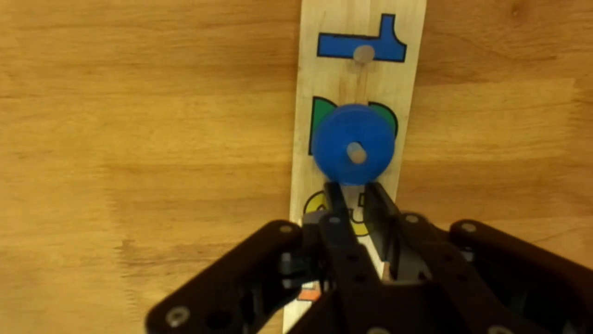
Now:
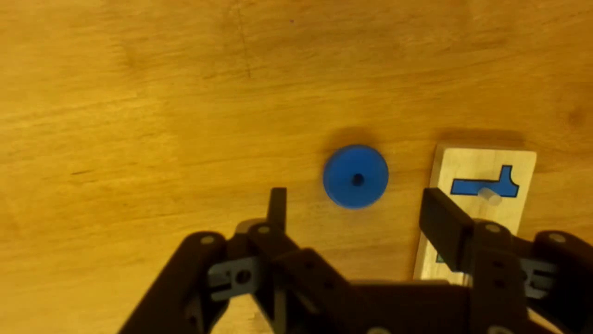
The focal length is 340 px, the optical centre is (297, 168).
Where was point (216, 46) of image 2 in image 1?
out of view
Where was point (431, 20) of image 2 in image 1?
out of view
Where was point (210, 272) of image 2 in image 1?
on the gripper
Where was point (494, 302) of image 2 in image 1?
on the gripper
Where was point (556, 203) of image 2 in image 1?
[489, 124]
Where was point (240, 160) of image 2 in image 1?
[94, 28]
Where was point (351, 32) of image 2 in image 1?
out of view
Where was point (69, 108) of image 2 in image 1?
out of view
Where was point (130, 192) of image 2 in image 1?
out of view
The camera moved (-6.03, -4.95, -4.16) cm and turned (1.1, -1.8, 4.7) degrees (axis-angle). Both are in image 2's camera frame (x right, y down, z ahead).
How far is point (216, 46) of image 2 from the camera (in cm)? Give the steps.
Same point in image 1: out of view, so can't triangulate
Depth by eye: about 18.5 cm
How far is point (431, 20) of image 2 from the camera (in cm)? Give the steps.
Same point in image 1: out of view, so can't triangulate
Depth by eye: about 18.2 cm
